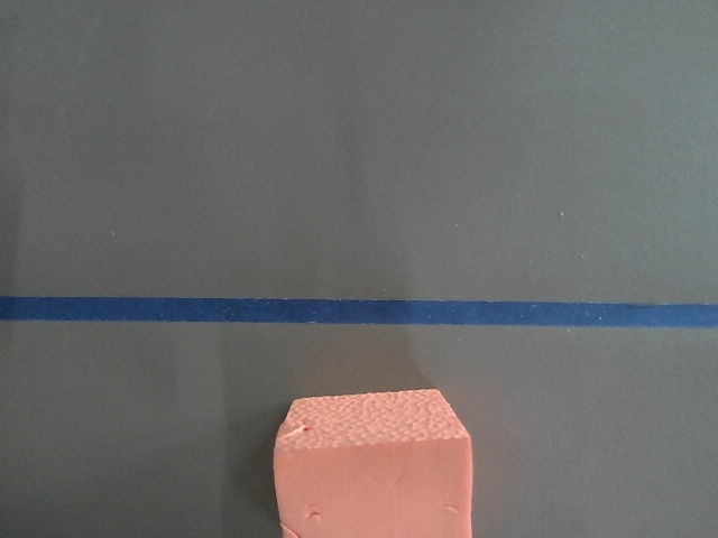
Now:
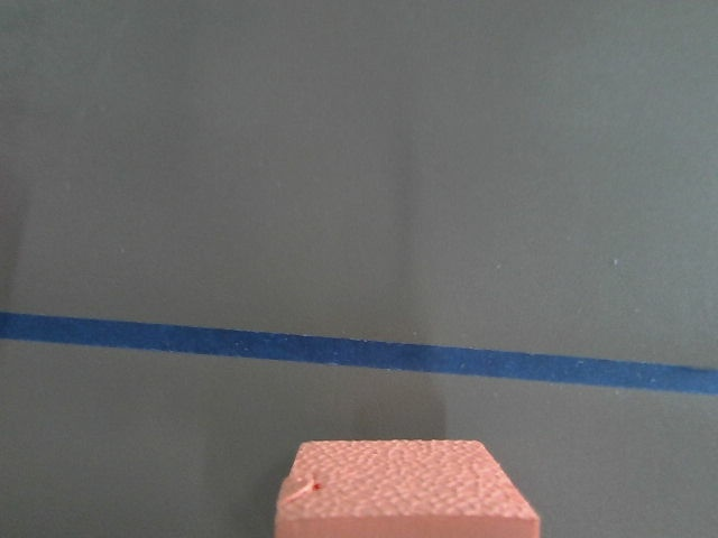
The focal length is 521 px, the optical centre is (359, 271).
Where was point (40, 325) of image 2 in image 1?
[44, 306]
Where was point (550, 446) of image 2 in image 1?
[511, 382]
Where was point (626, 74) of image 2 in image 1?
[564, 40]
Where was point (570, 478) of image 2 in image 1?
[530, 409]
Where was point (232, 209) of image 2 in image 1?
[211, 188]
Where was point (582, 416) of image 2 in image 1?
[538, 354]
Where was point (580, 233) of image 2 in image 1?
[528, 190]
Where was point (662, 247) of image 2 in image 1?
[603, 197]
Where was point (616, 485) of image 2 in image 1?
[571, 413]
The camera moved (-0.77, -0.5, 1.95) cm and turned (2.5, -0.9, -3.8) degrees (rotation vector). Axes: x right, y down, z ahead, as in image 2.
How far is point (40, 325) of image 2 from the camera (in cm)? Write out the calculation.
In image 1: (44, 306)
Lens distortion: small
With the camera's turn undone = (44, 306) rotated by (-2.5, 0.9, 3.8) degrees = (52, 308)
Disparity in y = 308 - 325 = -17 px
Pixels from centre = 308 - 271 = 37 px
Depth = (focal length × move down - pixels from centre × move ahead) / disparity = (521 × (-0.5) - 37 × 1.95) / (-17) = (-260.5 - 72.15) / (-17) = -332.65 / (-17) = 19.6 cm
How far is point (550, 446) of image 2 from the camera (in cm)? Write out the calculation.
In image 1: (511, 382)
Lens distortion: small
With the camera's turn undone = (511, 382) rotated by (-2.5, 0.9, 3.8) degrees = (513, 417)
Disparity in x = 513 - 550 = -37 px
Pixels from centre = 513 - 359 = 154 px
Depth = (focal length × move right - pixels from centre × move ahead) / disparity = (521 × (-0.77) - 154 × 1.95) / (-37) = (-401.17 - 300.3) / (-37) = -701.47 / (-37) = 19.0 cm
